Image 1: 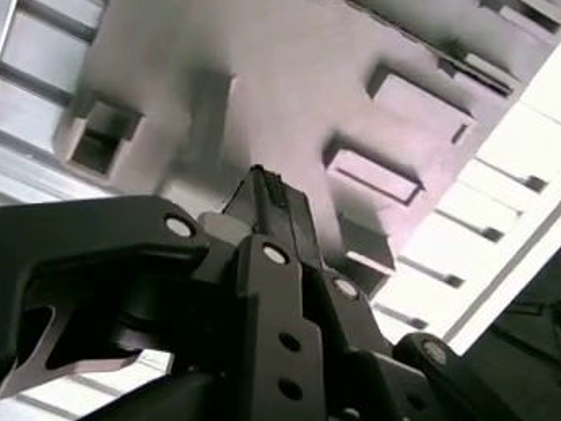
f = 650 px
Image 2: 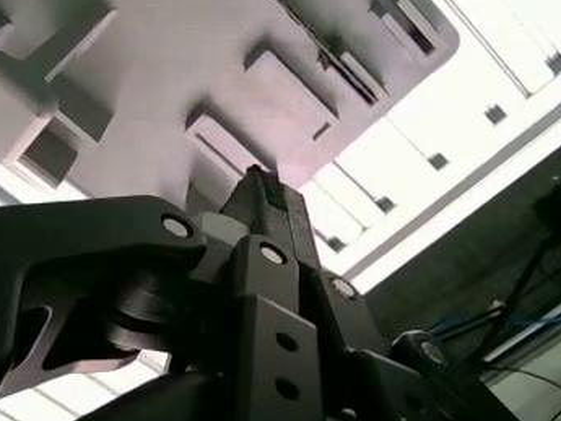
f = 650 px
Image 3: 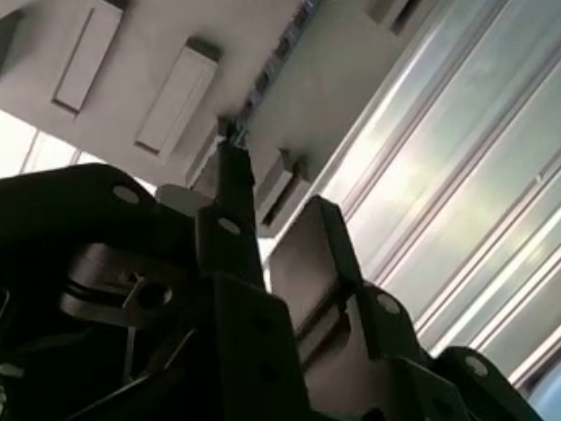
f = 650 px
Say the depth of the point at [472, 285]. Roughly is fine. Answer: Somewhere near 15 inches.
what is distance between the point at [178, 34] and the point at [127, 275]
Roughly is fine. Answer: That's roughly 8 inches.
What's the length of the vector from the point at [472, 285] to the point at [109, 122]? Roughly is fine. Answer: Roughly 9 inches in a straight line.
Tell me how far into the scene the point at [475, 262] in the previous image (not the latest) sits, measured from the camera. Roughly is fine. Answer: Roughly 55 inches from the viewpoint.
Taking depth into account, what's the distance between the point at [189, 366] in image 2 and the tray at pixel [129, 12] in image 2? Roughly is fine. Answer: Best guess: 10 inches.
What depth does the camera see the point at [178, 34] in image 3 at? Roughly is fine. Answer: Close to 12 inches.
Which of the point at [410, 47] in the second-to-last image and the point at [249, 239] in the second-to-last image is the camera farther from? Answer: The point at [410, 47] in the second-to-last image, by depth.
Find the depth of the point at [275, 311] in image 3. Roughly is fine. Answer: About 4 inches from the camera.
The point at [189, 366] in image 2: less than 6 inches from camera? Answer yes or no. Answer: Yes
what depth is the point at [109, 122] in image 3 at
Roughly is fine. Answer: Approximately 12 inches.
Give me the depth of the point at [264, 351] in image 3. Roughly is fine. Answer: The point at [264, 351] in image 3 sits about 3 inches away.
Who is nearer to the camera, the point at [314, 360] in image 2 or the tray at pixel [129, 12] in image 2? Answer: Looks like the point at [314, 360] in image 2.
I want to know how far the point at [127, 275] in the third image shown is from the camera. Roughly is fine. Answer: Roughly 4 inches.
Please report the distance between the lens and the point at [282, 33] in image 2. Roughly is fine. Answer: Its depth is about 13 inches.
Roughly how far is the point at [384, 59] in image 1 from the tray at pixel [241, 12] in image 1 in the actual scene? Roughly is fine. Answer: Roughly 3 inches in a straight line.
